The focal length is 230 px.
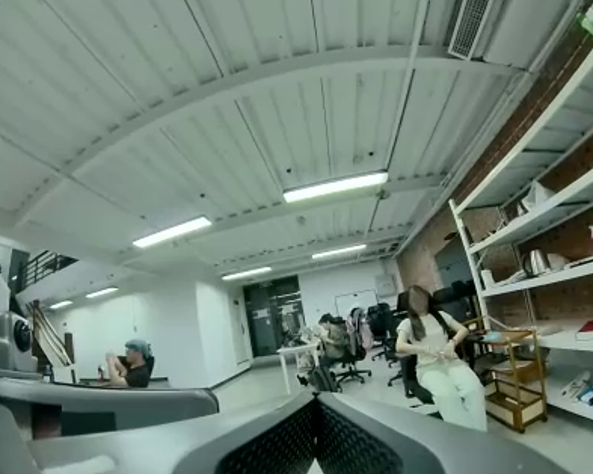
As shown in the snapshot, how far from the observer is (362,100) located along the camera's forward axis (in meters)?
1.924

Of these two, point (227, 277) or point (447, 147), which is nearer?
point (447, 147)

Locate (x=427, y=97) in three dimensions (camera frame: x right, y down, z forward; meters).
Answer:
(1.181, -1.376, 1.867)

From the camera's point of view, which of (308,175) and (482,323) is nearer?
(482,323)

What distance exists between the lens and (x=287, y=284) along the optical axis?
199.07 inches

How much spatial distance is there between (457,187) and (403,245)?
2150 millimetres

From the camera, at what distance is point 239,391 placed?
351.2cm

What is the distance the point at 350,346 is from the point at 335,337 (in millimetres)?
263

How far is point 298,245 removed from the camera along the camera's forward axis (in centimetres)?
513.3

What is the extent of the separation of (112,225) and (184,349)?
2.777m

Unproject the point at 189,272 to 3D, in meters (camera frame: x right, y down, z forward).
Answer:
(-2.309, 0.697, 4.707)

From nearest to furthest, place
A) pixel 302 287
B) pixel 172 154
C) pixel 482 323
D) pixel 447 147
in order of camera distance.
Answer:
pixel 482 323 → pixel 172 154 → pixel 447 147 → pixel 302 287

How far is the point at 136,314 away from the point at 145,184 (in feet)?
12.391

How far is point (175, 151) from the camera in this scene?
7.043ft

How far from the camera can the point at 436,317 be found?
1518 millimetres

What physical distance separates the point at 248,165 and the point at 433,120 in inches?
80.86

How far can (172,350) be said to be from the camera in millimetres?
4190

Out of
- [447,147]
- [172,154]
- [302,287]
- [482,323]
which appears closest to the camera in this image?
[482,323]

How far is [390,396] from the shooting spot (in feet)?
6.730

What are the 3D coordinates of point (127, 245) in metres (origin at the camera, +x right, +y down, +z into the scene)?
(-2.910, 0.034, 3.561)

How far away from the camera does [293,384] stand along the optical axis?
11.278 feet

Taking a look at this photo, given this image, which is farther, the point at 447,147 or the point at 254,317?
the point at 254,317

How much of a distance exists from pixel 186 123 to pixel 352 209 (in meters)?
2.809
